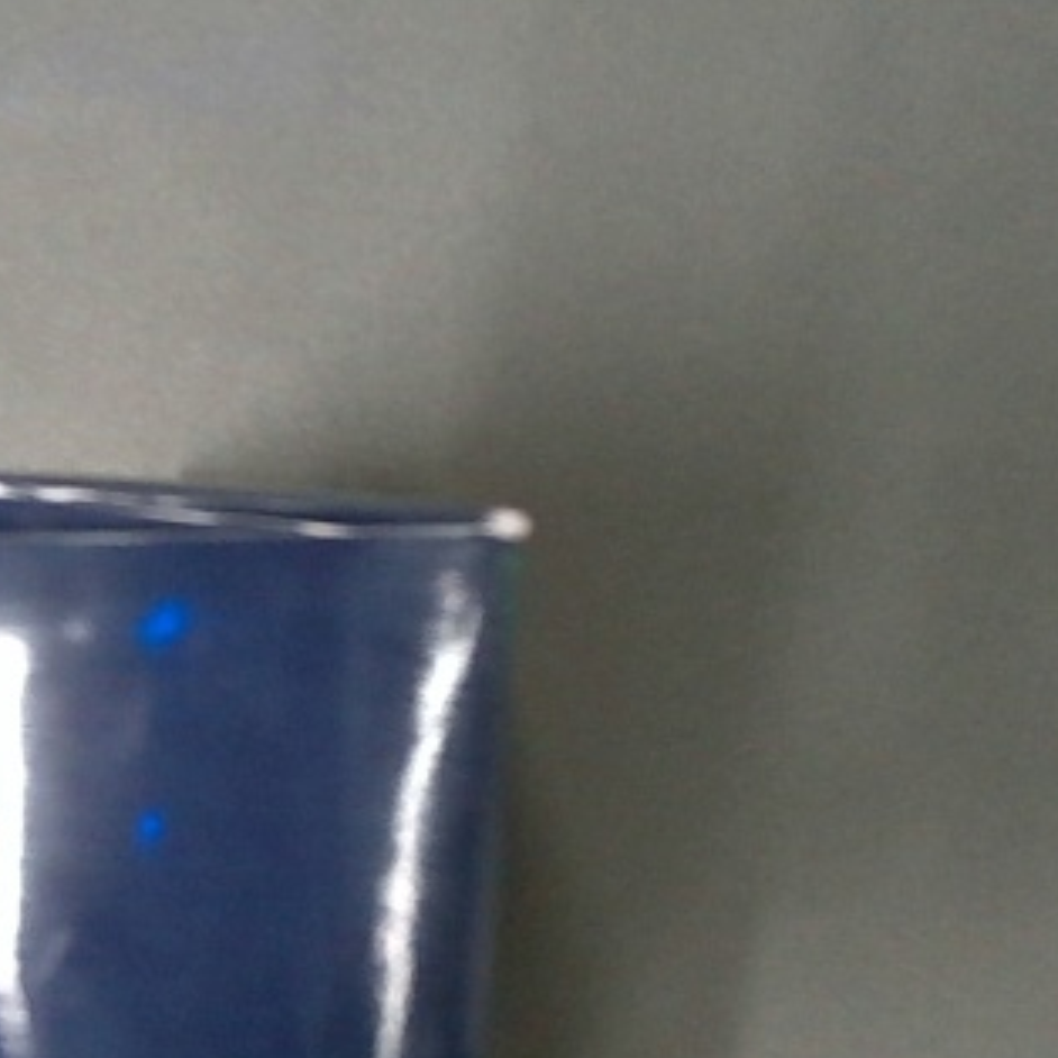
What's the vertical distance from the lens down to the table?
Roughly 19.7 cm.

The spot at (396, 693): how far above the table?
Roughly 9.1 cm.

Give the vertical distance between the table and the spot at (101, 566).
Roughly 9.7 cm.

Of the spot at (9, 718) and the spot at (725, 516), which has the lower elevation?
The spot at (725, 516).

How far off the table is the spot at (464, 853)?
Roughly 8.7 cm.

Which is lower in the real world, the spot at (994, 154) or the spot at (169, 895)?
The spot at (994, 154).

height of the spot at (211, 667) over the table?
Roughly 9.5 cm.

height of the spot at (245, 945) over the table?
Roughly 9.3 cm.

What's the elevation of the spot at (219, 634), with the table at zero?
Roughly 9.5 cm.

